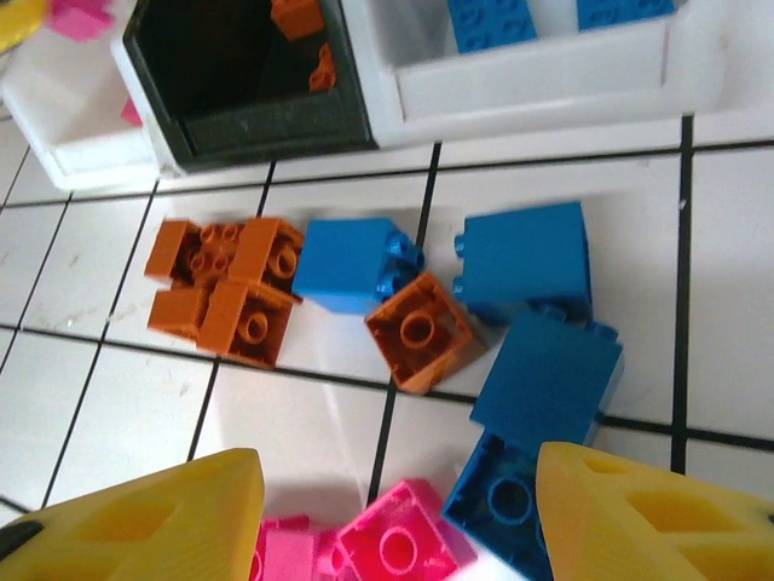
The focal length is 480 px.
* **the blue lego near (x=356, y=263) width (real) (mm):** 52
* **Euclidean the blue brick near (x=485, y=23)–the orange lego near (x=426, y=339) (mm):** 139
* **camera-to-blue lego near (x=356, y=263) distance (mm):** 182
